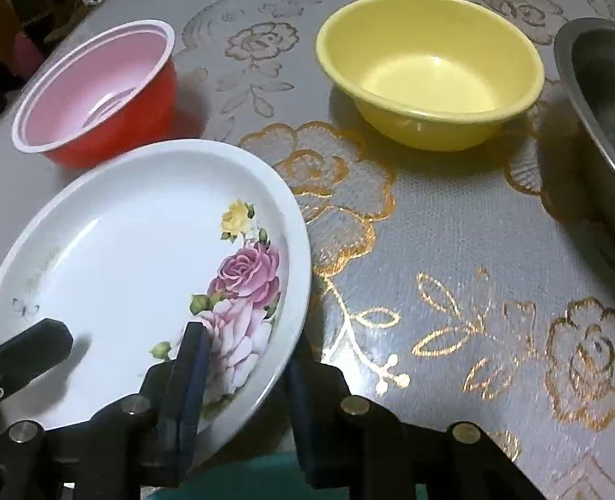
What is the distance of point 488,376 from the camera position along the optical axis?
0.13 meters

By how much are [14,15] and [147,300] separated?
2.85 metres

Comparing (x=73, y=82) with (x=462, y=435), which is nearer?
(x=462, y=435)

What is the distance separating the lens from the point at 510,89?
171 millimetres

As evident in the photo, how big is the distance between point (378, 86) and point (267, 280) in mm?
138

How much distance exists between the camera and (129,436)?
0.06 meters

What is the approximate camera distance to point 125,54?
0.727 feet

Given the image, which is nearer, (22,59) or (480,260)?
(480,260)

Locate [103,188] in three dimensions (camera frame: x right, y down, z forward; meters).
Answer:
(-0.104, -0.031, 0.169)

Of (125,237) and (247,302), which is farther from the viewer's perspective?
(125,237)

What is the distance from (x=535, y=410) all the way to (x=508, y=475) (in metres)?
0.09

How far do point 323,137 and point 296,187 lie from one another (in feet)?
0.12

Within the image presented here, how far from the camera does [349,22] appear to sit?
18.5 cm

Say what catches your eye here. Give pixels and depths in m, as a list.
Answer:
- yellow bowl (431, 70): 0.208 m

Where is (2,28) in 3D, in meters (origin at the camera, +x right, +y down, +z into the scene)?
(-2.077, -1.581, 1.605)

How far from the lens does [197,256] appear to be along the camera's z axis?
15.9cm

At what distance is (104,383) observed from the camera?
136 mm

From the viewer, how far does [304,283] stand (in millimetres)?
120
